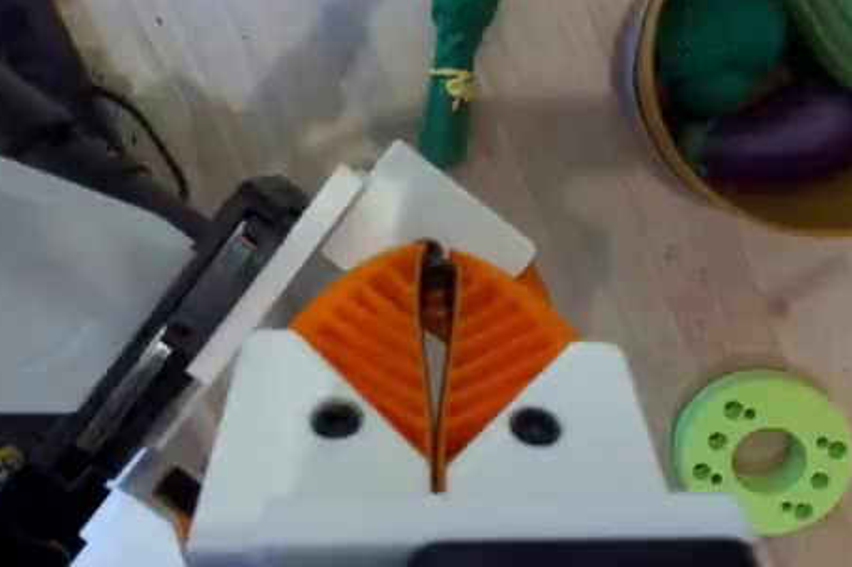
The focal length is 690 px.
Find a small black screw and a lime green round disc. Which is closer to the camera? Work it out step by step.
Small black screw: pixel (533, 423), depth: about 14.1 cm
Lime green round disc: pixel (759, 400), depth: about 35.4 cm
Comparison: 14.1 < 35.4
Closer to the camera: small black screw
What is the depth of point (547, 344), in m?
0.164
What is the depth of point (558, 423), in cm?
13.7
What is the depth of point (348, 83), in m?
0.366
